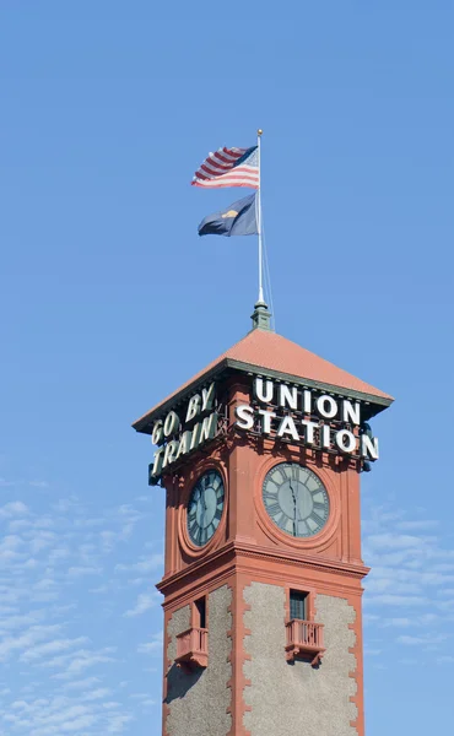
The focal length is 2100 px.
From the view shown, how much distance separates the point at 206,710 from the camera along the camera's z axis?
7900cm

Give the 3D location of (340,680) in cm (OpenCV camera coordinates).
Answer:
(432, 1189, 7975)

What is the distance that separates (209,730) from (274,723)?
105 inches

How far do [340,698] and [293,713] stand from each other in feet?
7.66

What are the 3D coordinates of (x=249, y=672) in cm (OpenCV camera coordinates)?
(84, 1132, 7781)

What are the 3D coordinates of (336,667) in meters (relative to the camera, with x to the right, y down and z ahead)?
(4.19, 11.45, 79.94)

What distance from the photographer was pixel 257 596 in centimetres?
7956

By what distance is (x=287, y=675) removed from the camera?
7869cm

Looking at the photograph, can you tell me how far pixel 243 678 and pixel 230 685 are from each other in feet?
1.94

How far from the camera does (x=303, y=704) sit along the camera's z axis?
78.3 m

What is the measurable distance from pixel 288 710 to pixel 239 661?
260 centimetres

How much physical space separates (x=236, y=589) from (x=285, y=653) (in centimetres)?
302

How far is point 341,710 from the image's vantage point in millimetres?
79188

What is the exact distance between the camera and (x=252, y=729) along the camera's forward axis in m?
76.8

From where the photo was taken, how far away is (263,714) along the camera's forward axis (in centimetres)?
7725

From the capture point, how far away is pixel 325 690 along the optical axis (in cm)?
7919

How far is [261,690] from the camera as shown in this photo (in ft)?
255

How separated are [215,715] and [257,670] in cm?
233
